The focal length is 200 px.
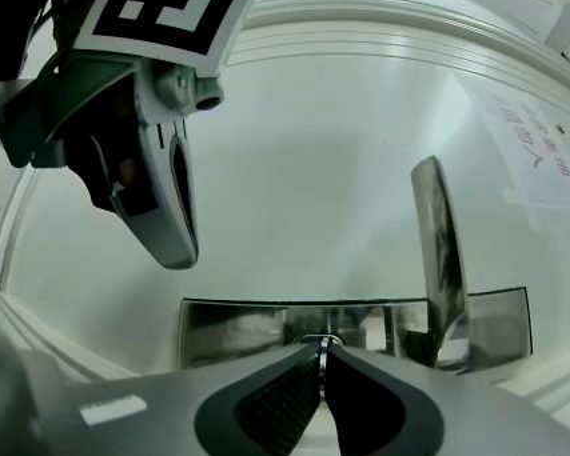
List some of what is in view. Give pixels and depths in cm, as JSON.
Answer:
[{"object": "door handle", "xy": [442, 243], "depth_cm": 9.0}, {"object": "metal plate", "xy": [230, 332], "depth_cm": 15.8}]

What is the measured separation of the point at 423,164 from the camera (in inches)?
4.36

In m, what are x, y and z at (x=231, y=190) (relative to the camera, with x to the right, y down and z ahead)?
(-0.058, -0.041, 0.222)

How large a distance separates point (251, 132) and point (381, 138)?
6.29 inches

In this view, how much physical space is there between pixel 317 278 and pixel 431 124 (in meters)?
0.247

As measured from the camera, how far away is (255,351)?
147 mm

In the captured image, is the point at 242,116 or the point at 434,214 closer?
the point at 434,214

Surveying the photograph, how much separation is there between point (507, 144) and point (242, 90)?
419 mm

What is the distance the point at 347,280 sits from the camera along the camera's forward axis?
0.158m

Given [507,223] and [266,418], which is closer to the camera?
[266,418]

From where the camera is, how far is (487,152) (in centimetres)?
17.4

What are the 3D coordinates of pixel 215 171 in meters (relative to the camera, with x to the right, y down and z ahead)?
(-0.082, -0.066, 0.239)

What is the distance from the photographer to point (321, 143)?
223 mm

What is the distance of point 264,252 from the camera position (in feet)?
0.606

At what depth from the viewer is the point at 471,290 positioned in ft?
0.414

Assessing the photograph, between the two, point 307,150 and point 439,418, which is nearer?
point 439,418

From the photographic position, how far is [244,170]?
229mm

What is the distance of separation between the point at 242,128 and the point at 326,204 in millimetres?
162
